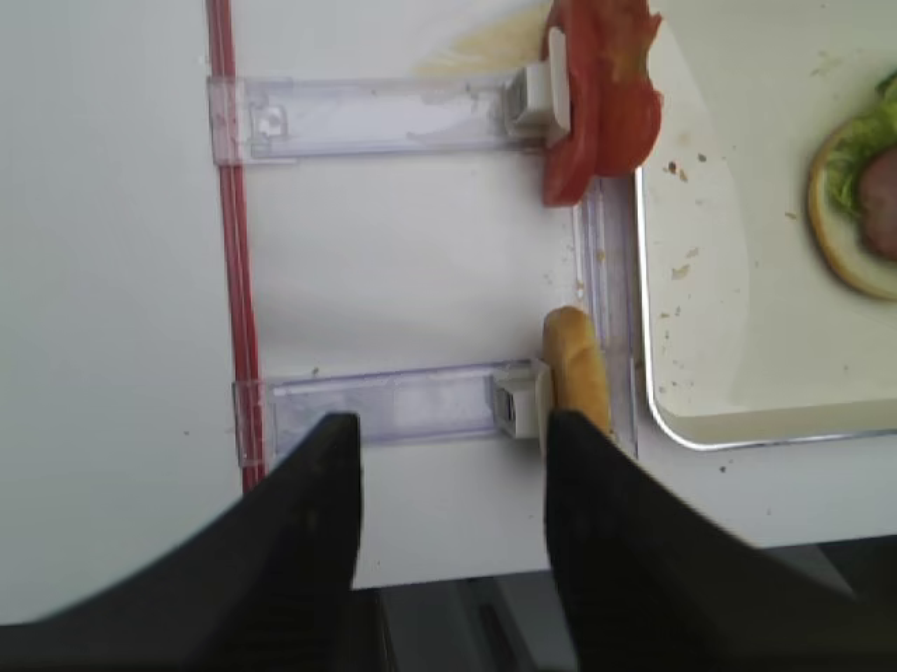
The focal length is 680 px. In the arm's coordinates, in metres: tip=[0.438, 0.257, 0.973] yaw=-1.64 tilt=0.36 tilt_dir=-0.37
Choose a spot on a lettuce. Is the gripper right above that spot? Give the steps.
Lettuce: at (871, 133)
Spot straight below the gripper: (399, 348)
Error right in the picture ~ 0.215 m
Error up in the picture ~ 0.099 m
Picture right, in the arm's axes = (cos(yaw), sin(yaw)) = (cos(-1.64), sin(-1.64)) = (-0.069, -0.998)
Picture up, in the arm's axes = (-sin(yaw), cos(yaw)) = (0.998, -0.069)
Move = error right * picture right + error up * picture up = 0.215 * (-0.069, -0.998) + 0.099 * (0.998, -0.069) = (0.084, -0.221) m
New position = tip + move = (0.438, 0.257) + (0.084, -0.221) = (0.522, 0.036) m
Distance to move = sqrt(0.084**2 + (-0.221)**2) = 0.236 m
Lined up (within 0.02 m)? 0.236 >= 0.02, so no
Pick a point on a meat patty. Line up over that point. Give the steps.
Meat patty: at (873, 188)
Spot straight below the gripper: (399, 348)
Error right in the picture ~ 0.216 m
Error up in the picture ~ 0.074 m
Picture right, in the arm's axes = (cos(yaw), sin(yaw)) = (cos(-1.64), sin(-1.64)) = (-0.069, -0.998)
Picture up, in the arm's axes = (-sin(yaw), cos(yaw)) = (0.998, -0.069)
Move = error right * picture right + error up * picture up = 0.216 * (-0.069, -0.998) + 0.074 * (0.998, -0.069) = (0.059, -0.221) m
New position = tip + move = (0.438, 0.257) + (0.059, -0.221) = (0.497, 0.036) m
Distance to move = sqrt(0.059**2 + (-0.221)**2) = 0.229 m
Lined up already (within 0.02 m)? 0.229 >= 0.02, so no
